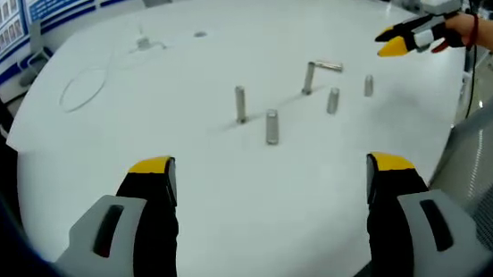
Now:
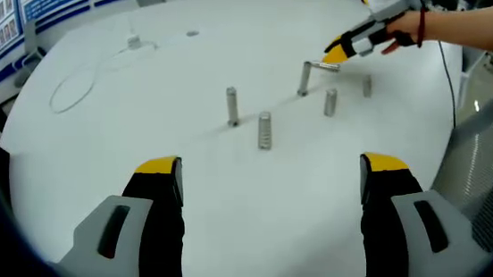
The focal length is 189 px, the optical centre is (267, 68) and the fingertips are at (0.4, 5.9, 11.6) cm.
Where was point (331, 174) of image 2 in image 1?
[335, 170]
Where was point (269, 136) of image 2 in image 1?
[277, 132]
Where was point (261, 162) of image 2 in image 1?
[267, 158]
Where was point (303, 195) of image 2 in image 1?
[308, 189]
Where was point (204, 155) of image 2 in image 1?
[210, 151]
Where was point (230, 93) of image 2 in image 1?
[239, 91]
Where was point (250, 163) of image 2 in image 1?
[256, 160]
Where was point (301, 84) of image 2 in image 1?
[305, 83]
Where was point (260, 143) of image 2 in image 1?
[267, 139]
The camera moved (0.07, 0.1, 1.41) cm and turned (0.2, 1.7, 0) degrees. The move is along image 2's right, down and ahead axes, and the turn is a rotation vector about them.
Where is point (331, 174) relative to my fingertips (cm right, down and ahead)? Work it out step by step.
Same point in image 1: (335, 170)
Lens distortion: too large to triangulate
Depth by eye ≈ 18.3 cm
Right of the camera ≈ 7.3 cm
Down from the camera ≈ 12.1 cm
Offset = (right, down, depth) − fingertips = (7.3, 12.1, 18.3) − (0.4, 5.9, 11.6) = (6.9, 6.2, 6.7) cm
Between the fingers? no
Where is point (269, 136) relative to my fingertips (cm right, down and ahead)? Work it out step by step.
Same point in image 1: (277, 132)
Lens distortion: small
Without the rotation = (277, 132) rotated by (-0.2, -1.7, 0) degrees = (271, 133)
Shift in y = 133 − 136 = -3 px, too small to triangulate
Depth by eye ≈ 22.9 cm
Right of the camera ≈ 0.3 cm
Down from the camera ≈ 8.5 cm
Offset = (right, down, depth) − fingertips = (0.3, 8.5, 22.9) − (0.4, 5.9, 11.6) = (-0.1, 2.6, 11.3) cm
Between the fingers? no
